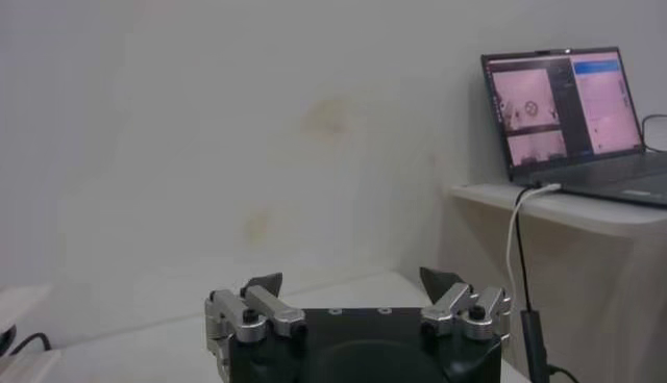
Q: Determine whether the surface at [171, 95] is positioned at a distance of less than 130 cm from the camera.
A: Yep.
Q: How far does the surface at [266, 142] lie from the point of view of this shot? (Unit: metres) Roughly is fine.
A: The camera sees the surface at [266, 142] at a depth of 0.63 m.
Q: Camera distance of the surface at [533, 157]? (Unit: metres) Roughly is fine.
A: The camera sees the surface at [533, 157] at a depth of 0.69 m.
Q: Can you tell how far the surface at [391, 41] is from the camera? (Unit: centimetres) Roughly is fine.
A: The distance from the camera to the surface at [391, 41] is 67 cm.
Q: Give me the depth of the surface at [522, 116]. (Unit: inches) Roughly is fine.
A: Seen from the camera, the surface at [522, 116] lies at a depth of 28 in.
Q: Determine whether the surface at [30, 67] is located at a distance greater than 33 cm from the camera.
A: Yep.
